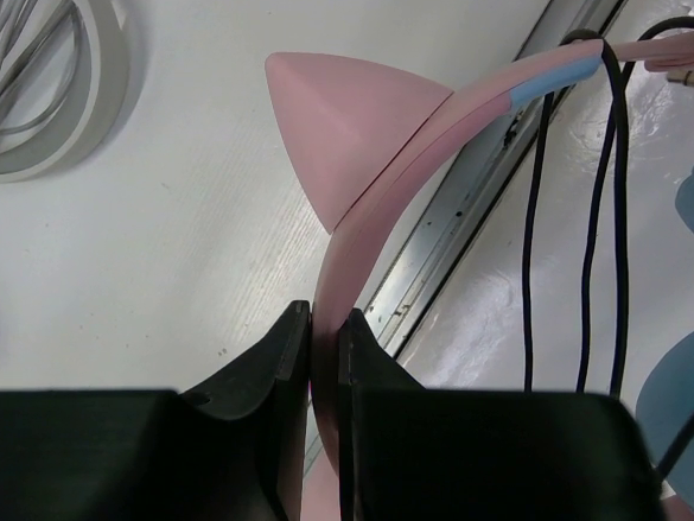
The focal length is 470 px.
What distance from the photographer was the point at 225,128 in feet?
1.153

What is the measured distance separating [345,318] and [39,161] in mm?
309

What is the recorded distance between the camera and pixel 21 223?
1.254 feet

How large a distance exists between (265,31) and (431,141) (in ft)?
0.905

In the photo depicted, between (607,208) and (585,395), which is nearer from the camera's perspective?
(585,395)

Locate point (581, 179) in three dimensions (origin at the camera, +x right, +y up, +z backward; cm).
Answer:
(16.6, 5.7, -32.7)

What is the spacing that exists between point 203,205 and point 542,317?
0.899ft

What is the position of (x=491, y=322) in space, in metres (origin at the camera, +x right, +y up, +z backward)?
(0.110, -0.047, -0.355)

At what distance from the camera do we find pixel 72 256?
38.4 cm

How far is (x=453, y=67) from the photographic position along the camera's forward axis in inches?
12.92

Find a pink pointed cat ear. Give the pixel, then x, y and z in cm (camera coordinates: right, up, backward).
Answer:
(345, 115), at (0.0, 3.6, -11.6)

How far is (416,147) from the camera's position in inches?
4.35

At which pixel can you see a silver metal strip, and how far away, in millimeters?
[458, 215], 351 millimeters

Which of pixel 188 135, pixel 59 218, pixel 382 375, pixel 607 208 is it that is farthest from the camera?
pixel 59 218

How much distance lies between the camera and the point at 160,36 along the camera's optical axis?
0.343 meters

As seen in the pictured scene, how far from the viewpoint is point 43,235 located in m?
0.382

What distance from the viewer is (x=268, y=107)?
0.345m

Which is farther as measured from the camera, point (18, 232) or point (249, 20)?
point (18, 232)

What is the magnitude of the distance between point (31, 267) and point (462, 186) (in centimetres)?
36.0
